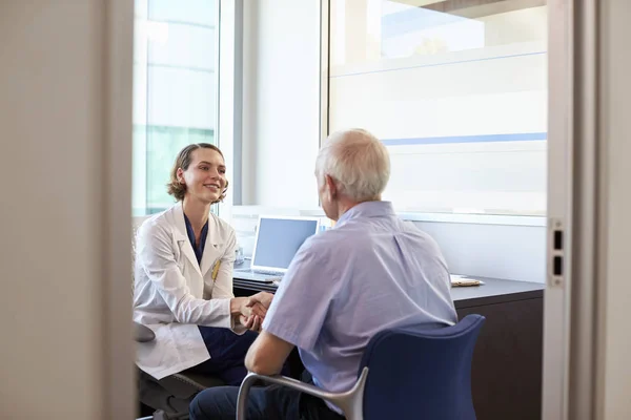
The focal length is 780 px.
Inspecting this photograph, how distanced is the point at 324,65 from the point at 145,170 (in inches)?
52.4

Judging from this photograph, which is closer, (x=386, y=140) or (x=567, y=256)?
(x=567, y=256)

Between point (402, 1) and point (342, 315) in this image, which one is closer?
point (342, 315)

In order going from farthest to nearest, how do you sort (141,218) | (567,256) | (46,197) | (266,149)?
(266,149) → (141,218) → (567,256) → (46,197)

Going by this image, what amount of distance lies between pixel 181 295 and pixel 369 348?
134 centimetres

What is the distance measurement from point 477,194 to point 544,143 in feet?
1.34

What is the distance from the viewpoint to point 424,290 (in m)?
2.14

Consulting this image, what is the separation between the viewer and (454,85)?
3.91 metres

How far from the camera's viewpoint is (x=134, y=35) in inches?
51.6

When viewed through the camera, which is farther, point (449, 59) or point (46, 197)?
point (449, 59)

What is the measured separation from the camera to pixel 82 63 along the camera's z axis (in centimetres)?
123

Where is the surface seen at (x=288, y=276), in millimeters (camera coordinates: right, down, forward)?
(-71, 178, 2070)

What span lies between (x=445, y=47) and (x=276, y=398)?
231 centimetres

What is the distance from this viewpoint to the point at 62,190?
1.21 metres

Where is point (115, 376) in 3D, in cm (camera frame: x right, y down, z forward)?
(-33, 27, 128)

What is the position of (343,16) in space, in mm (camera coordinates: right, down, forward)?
(162, -1129, 4520)

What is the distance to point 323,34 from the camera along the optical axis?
4617mm

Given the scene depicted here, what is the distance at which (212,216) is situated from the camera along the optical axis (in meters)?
3.49

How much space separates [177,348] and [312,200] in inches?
73.9

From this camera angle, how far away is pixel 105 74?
126 cm

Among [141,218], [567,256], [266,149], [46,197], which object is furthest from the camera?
[266,149]

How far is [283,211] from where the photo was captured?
4426 millimetres

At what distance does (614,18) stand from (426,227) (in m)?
1.99
